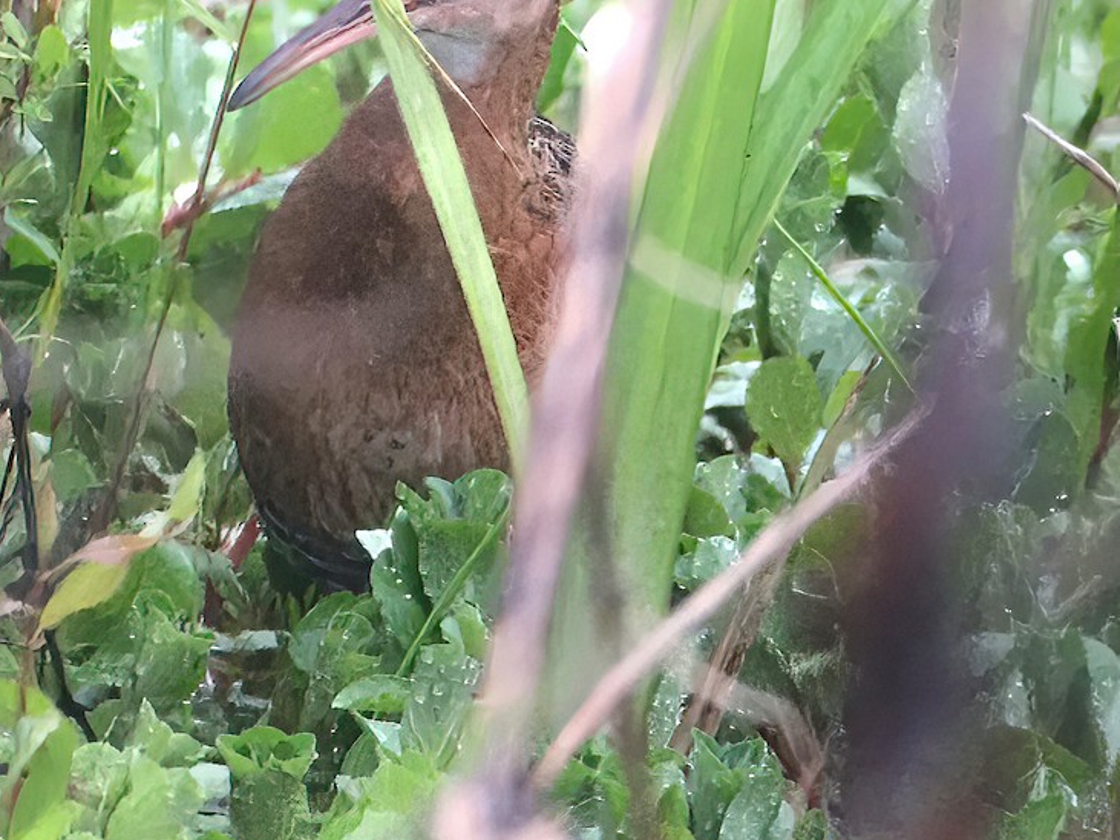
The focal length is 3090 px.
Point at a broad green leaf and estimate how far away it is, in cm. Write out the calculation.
Pixel: (786, 405)
Opposite edges: (780, 356), (791, 468)
Span in the image = sqrt((791 - 780)^2 + (468 - 356)^2) = 113 px
Actual span ≈ 2.2 cm
Depth = focal length * actual span / span in the image = 3090 * 2.2 / 113 = 60.2 cm
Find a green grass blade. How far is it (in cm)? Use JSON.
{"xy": [411, 108], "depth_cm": 49.9}
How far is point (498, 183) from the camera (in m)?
0.77
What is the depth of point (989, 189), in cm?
46.3
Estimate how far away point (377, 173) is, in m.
0.74
